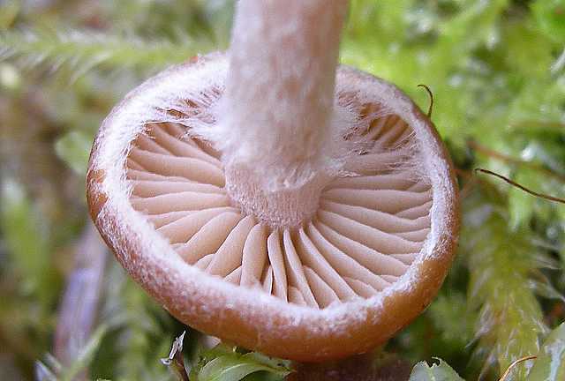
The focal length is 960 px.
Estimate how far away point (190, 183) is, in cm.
6.6
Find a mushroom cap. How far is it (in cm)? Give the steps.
Pixel: (296, 265)
Opposite edges: (86, 183), (452, 257)
Size in the image = sqrt((452 - 86)^2 + (257 - 183)^2) = 373 px
Actual size: about 2.5 cm
Depth = focal length * actual size / size in the image = 960 * 2.5 / 373 = 6.4 cm
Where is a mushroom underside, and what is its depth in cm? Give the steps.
Pixel: (309, 250)
Opposite edges: (131, 200), (428, 224)
Size in the image = sqrt((428 - 131)^2 + (224 - 200)^2) = 298 px
Actual size: about 2.0 cm
Depth = focal length * actual size / size in the image = 960 * 2.0 / 298 = 6.4 cm
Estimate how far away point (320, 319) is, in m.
0.06
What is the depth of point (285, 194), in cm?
6.4
